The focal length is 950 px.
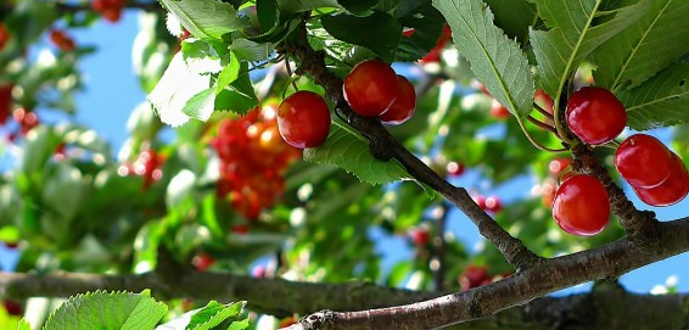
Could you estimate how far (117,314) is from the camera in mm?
1236

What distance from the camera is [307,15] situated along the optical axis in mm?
1322

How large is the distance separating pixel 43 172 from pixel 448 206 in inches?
65.1

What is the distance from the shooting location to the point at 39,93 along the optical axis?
16.9ft

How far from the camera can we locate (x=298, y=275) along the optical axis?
11.7 feet

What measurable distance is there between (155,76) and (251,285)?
68.2 inches

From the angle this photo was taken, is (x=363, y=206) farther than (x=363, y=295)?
Yes

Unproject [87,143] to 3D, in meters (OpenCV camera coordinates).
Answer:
(-1.13, -0.10, 4.14)

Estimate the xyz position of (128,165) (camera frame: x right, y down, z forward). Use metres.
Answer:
(-0.89, 0.00, 3.88)

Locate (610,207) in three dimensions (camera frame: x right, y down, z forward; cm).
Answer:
(33, 5, 118)

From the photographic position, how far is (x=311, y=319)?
45.3 inches

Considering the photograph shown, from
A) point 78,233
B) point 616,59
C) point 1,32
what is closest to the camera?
point 616,59

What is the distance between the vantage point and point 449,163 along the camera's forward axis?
4131 mm

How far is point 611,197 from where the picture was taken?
116 cm

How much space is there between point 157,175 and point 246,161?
2.22 feet

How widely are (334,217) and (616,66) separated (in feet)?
8.11

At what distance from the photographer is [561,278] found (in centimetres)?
112

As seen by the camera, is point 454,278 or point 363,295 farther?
point 454,278

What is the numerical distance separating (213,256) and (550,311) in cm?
162

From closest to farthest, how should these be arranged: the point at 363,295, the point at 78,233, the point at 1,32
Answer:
the point at 363,295 < the point at 78,233 < the point at 1,32

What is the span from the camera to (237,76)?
4.42ft

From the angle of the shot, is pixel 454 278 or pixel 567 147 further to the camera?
pixel 454 278

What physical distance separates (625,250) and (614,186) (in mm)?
81
